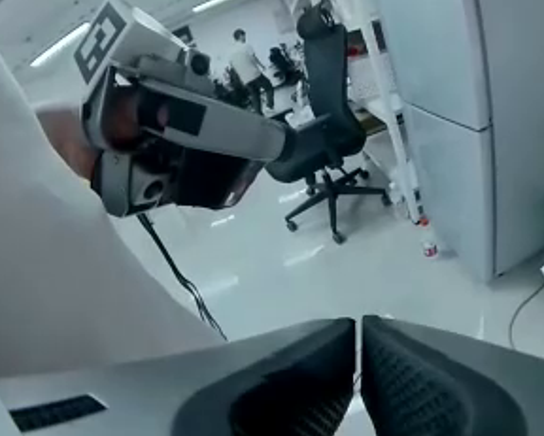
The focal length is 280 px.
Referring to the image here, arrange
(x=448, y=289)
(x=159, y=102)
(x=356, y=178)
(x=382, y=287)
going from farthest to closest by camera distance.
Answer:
(x=356, y=178), (x=382, y=287), (x=448, y=289), (x=159, y=102)

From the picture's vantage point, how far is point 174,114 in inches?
6.98

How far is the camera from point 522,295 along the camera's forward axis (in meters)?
0.852

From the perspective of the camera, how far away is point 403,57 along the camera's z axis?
2.839 feet

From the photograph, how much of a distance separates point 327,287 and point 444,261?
59.5 centimetres

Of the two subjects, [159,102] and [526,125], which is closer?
[159,102]

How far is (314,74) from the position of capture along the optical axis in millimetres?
1584

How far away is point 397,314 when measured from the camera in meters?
1.132

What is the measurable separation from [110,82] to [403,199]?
60.14 inches

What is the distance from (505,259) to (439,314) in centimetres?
35.4

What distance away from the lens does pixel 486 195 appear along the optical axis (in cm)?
73.6

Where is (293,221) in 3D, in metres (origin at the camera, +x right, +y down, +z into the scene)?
(0.142, 0.027, 1.932)

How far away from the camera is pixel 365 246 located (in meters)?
1.518

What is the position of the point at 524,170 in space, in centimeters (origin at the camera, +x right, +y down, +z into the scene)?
(81.0, -13.2, 68.8)

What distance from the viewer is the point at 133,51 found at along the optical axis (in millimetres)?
181

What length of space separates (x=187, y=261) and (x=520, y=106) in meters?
2.234

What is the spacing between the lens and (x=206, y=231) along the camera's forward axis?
8.136 feet

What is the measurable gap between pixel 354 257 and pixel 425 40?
112.9 centimetres

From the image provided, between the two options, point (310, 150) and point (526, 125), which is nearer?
point (526, 125)

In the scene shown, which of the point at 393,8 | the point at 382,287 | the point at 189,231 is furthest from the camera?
the point at 189,231

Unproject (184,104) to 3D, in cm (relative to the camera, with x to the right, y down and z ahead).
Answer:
(-5.7, -6.8, 17.2)

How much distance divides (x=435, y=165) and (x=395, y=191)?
48.8 centimetres

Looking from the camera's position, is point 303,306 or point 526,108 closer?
point 526,108
